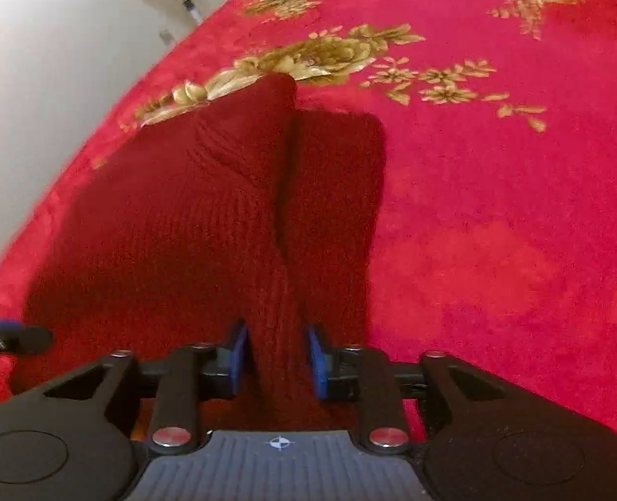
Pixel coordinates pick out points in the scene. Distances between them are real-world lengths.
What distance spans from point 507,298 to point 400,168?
13.5cm

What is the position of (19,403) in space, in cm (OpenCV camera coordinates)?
(-5.8, 3.2, 5.3)

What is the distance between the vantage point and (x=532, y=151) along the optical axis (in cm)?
24.2

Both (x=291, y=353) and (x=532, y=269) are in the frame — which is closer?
(x=291, y=353)

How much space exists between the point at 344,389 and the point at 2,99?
64.40 inches

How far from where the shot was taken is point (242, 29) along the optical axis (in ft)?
2.308

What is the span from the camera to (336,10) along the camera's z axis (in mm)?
582

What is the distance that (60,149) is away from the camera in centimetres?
128.5

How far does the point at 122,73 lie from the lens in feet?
5.038

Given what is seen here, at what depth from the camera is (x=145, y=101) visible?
2.073ft

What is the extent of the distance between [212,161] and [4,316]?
0.420m

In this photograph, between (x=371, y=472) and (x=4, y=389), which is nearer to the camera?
(x=371, y=472)

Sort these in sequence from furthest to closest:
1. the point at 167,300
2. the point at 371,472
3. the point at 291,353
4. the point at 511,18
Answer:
the point at 511,18, the point at 167,300, the point at 291,353, the point at 371,472

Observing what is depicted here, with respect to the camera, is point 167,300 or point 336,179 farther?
point 336,179

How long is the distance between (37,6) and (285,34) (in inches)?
55.06

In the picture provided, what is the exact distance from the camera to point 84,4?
124.1 cm

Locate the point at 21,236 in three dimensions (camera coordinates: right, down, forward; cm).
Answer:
(-50.5, -2.3, 50.8)

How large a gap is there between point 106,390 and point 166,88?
2.303ft

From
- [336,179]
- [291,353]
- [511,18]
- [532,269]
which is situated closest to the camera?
[291,353]

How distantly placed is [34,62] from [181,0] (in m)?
0.893

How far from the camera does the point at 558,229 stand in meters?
0.198

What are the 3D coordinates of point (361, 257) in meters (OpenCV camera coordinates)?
(0.034, 0.005, 0.234)

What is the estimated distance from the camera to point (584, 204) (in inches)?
7.87
